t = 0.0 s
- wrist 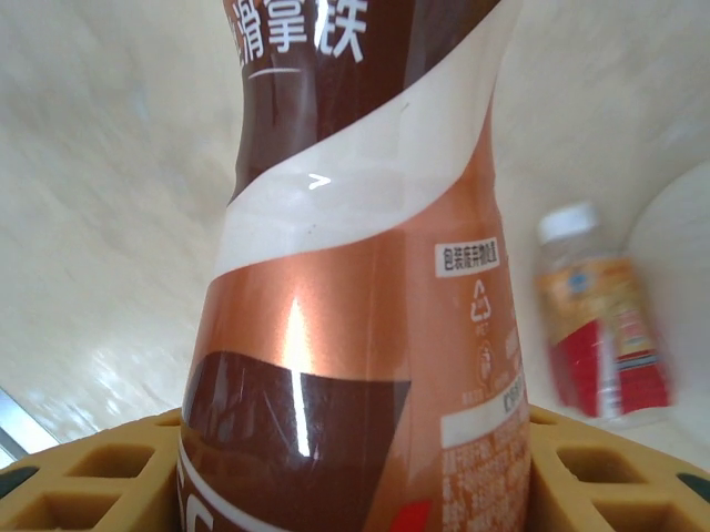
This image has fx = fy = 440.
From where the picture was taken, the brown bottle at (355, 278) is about 54 mm away.
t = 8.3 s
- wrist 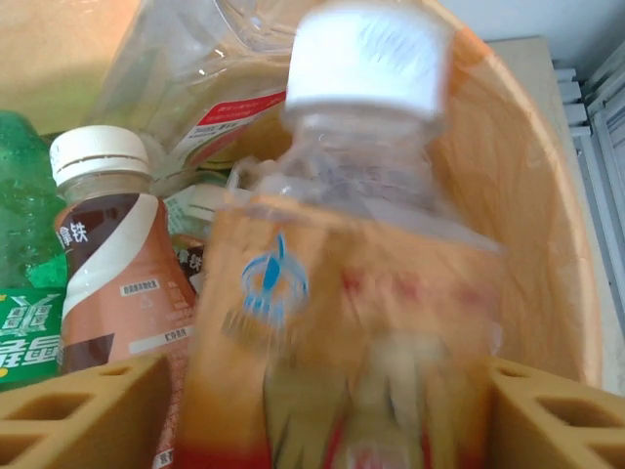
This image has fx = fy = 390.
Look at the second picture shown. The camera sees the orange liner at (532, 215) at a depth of 116 mm.
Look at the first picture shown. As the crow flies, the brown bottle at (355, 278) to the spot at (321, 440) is 19 mm.
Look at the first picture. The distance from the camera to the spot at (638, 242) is 291 mm.
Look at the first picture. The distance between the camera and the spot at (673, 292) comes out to 246 mm.
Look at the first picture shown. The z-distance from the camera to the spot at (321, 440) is 51 mm.
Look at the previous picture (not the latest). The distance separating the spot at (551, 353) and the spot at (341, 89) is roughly 271 mm.
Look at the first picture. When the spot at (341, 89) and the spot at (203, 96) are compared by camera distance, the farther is the spot at (203, 96).
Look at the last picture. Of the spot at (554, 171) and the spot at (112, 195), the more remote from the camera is the spot at (112, 195).
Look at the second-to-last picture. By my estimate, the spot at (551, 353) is 280 mm from the camera.
